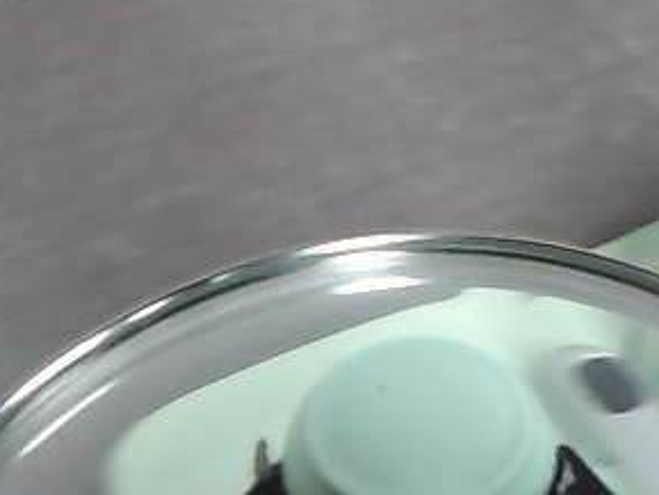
Q1. What's the distance to the spot at 445,17 from the camera position?
A1. The camera is separated from the spot at 445,17 by 61.1 cm.

Q2. How far does the spot at 128,195 lie from the point of view of this shot?
A2. The spot at 128,195 lies at roughly 53.7 cm from the camera.

Q3. Which one's nearer, the spot at 552,65 or the spot at 251,384?
A3. The nearer to the camera, of the spot at 552,65 and the spot at 251,384, is the spot at 251,384.

Q4. Could you tell me how far apart the spot at 153,92 and the spot at 94,199 really are?
A4. A string stretched from the spot at 153,92 to the spot at 94,199 would measure 8.2 cm.

